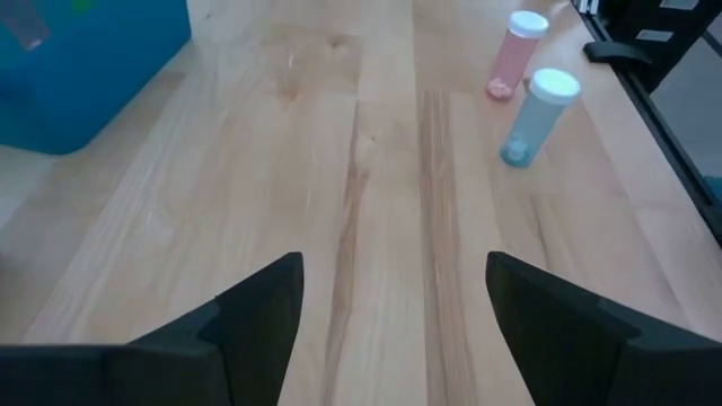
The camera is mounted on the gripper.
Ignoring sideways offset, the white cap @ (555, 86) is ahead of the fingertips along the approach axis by 12.1 cm.
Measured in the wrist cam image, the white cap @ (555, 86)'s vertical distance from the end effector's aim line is 4.9 cm up.
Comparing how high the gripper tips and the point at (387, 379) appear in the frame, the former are higher.
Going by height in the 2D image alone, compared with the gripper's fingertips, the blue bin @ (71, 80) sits higher.
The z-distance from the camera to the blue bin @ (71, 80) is 21.4 cm.
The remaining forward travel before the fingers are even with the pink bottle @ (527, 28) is 17.9 cm.
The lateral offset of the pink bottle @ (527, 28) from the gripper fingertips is 10.1 cm right.
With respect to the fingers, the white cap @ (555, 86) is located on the right.
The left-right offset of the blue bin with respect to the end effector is 18.4 cm left.
